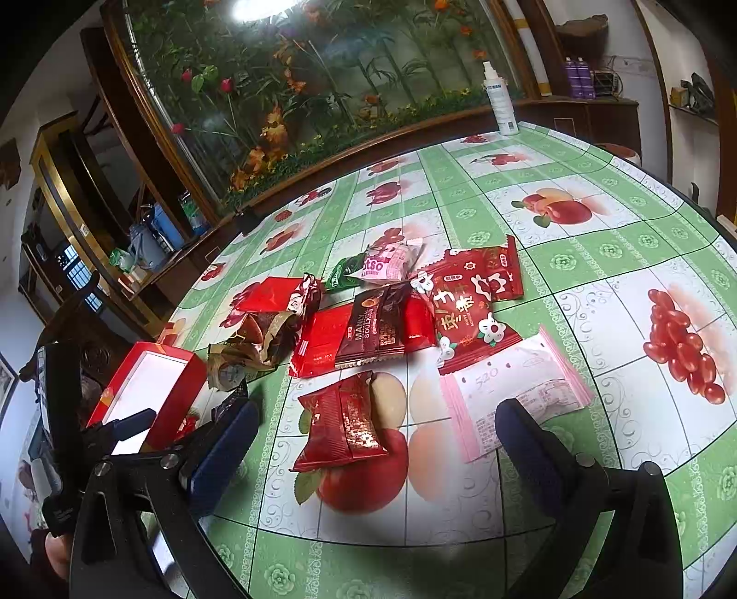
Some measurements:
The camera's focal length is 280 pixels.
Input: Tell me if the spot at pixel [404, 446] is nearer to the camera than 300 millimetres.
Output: Yes.
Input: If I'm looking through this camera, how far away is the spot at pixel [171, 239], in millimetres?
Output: About 1398 millimetres.
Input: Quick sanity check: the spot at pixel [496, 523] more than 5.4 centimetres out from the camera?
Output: Yes.
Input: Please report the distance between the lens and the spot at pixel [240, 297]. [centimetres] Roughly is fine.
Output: About 38 centimetres.
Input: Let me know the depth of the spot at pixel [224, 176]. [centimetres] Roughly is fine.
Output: About 125 centimetres.
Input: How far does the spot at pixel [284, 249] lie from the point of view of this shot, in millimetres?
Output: About 434 millimetres.
